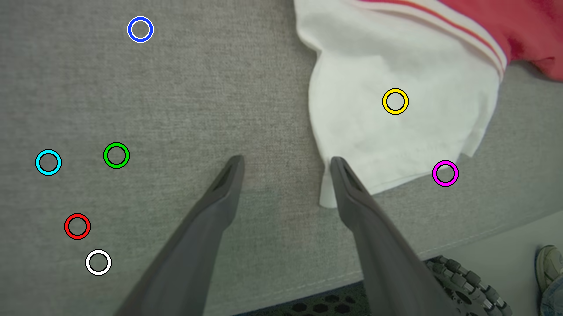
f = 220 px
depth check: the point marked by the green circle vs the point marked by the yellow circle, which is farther The point marked by the yellow circle
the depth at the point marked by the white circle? About 8.9 cm
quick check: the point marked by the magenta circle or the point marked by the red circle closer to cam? The point marked by the red circle
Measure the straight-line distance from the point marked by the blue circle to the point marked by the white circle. About 10.5 cm
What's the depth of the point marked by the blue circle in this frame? About 9.4 cm
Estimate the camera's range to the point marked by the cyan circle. About 8.3 cm
